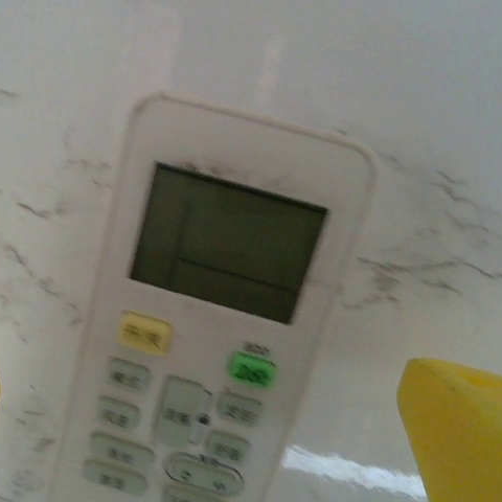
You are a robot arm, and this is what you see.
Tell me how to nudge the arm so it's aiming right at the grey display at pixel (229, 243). Right by 0.6 cm / up by 3.0 cm.
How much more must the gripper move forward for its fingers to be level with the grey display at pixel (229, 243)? Around 0.9 cm.
